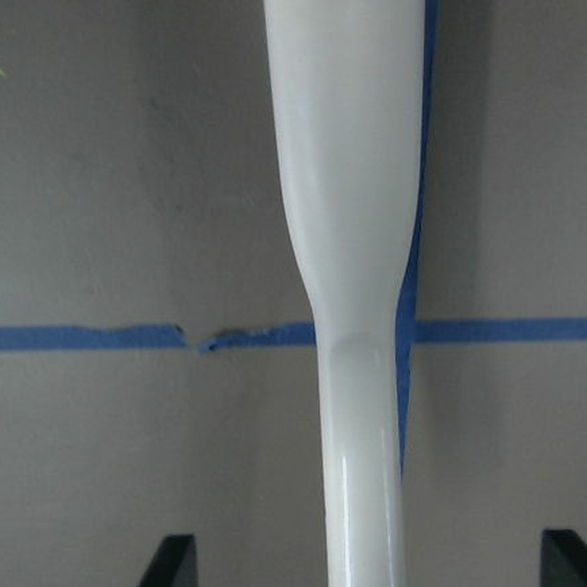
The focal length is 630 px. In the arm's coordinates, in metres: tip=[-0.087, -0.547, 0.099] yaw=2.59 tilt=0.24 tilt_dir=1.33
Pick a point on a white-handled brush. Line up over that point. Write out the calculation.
White-handled brush: at (346, 57)
Spot straight below the gripper: (352, 486)
Error right in the image ≈ -0.001 m
Error up in the image ≈ 0.119 m
Image right, in the arm's axes = (cos(yaw), sin(yaw)) = (cos(2.59), sin(2.59)) = (-0.852, 0.524)
Image up, in the arm's axes = (-sin(yaw), cos(yaw)) = (-0.524, -0.852)
Move = error right * image right + error up * image up = -0.001 * (-0.852, 0.524) + 0.119 * (-0.524, -0.852) = (-0.062, -0.102) m
New position = tip + move = (-0.087, -0.547) + (-0.062, -0.102) = (-0.149, -0.649) m
Distance to move = sqrt((-0.062)^2 + (-0.102)^2) = 0.119 m
Lined up to begin with (within 0.02 m)? 0.119 >= 0.02, so no
